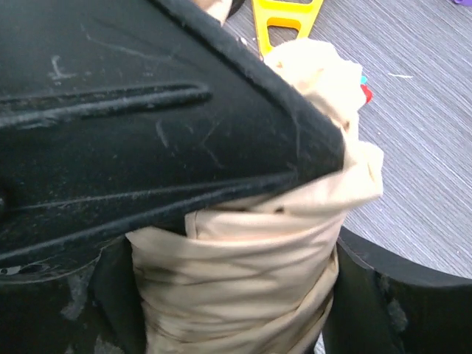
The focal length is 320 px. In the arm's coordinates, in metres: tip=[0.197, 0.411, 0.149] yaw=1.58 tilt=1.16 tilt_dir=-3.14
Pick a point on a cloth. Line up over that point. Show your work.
Cloth: pixel (236, 280)
Going straight down, the gripper lands at: (234, 214)
Offset right in the image ≈ 0.002 m
Offset up in the image ≈ -0.027 m
Image right, in the arm's axes = (cos(yaw), sin(yaw)) = (cos(1.58), sin(1.58)) = (-0.009, 1.000)
Image up, in the arm's axes = (-sin(yaw), cos(yaw)) = (-1.000, -0.009)
Move = offset right × image right + offset up × image up = 0.002 × (-0.009, 1.000) + (-0.027) × (-1.000, -0.009) = (0.027, 0.002) m
Target = tip + move = (0.197, 0.411) + (0.027, 0.002) = (0.224, 0.413) m
Length of the move = √(0.027² + 0.002²) = 0.027 m
Lined up to begin with (within 0.02 m)? 0.027 ≥ 0.02, so no
